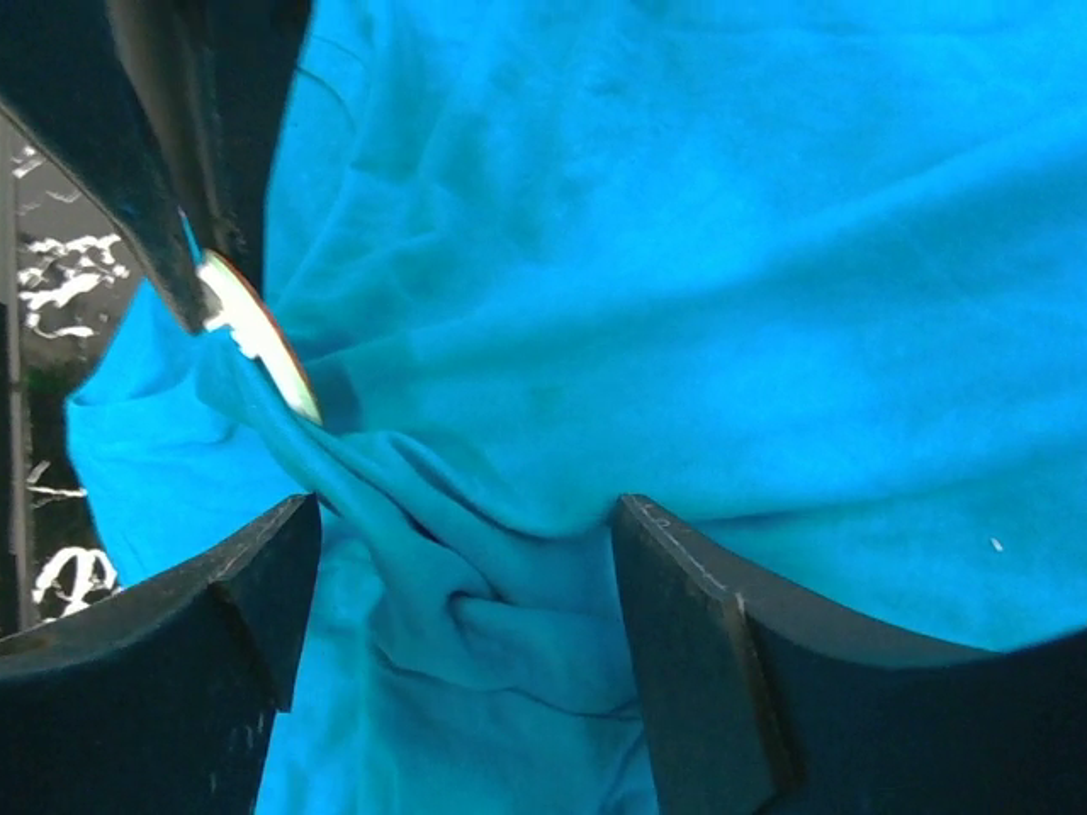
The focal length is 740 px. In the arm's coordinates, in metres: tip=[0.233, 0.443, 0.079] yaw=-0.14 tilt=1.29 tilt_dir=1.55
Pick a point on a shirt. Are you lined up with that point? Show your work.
Shirt: at (503, 579)
Spot straight below the gripper: (460, 516)
Error right in the image ≈ 0.007 m
Error up in the image ≈ -0.012 m
Image right, in the arm's axes = (cos(yaw), sin(yaw)) = (cos(-0.14), sin(-0.14)) = (0.990, -0.140)
Image up, in the arm's axes = (-sin(yaw), cos(yaw)) = (0.140, 0.990)
Move = error right · image right + error up · image up = 0.007 · (0.990, -0.140) + (-0.012) · (0.140, 0.990) = (0.005, -0.013) m
Target = tip + move = (0.233, 0.443) + (0.005, -0.013) = (0.238, 0.430) m
Length of the move = √(0.005² + (-0.013)²) = 0.014 m
Lined up (within 0.02 m)? 0.014 < 0.02, so yes
